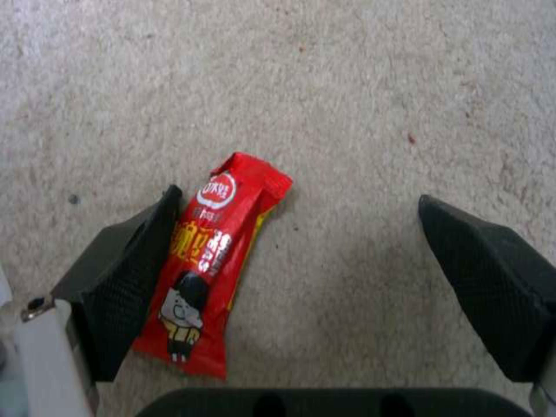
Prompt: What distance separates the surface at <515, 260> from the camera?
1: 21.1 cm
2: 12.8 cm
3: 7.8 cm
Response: 3

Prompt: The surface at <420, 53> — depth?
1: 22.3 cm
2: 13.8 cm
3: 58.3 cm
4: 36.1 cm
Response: 2

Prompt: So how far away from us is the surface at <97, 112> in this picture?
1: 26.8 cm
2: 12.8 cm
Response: 2

